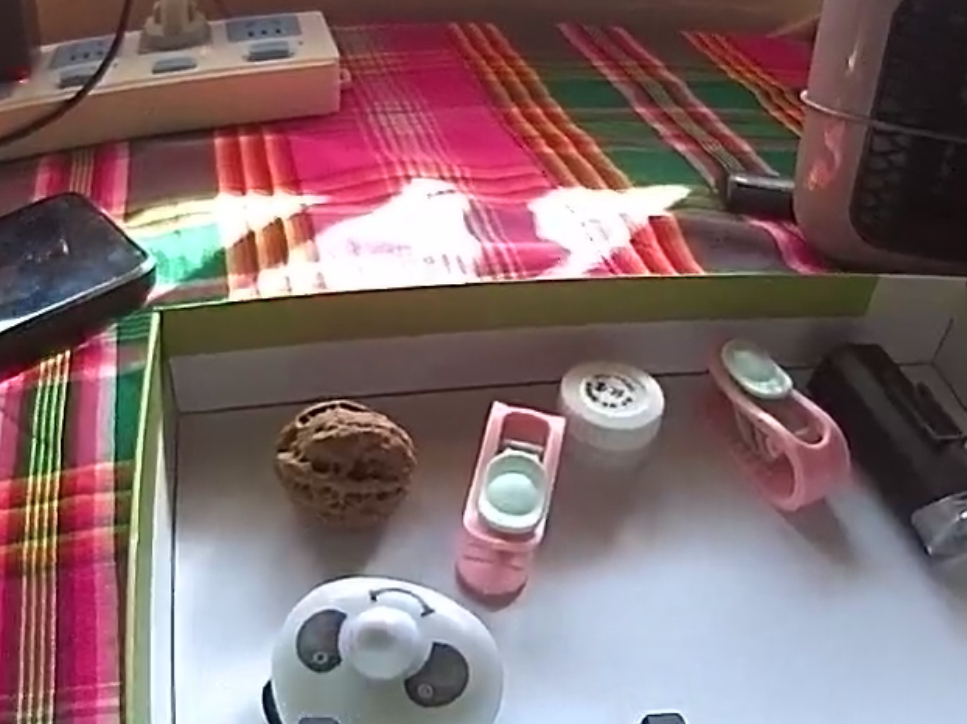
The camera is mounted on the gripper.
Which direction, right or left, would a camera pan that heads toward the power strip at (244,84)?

Left

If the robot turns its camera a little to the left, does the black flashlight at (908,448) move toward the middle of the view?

No

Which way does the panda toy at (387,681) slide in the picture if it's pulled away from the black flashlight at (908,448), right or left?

Left

